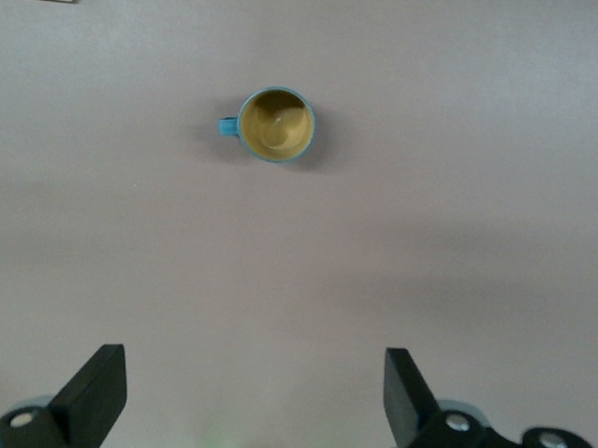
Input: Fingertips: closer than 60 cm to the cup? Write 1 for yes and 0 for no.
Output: 1
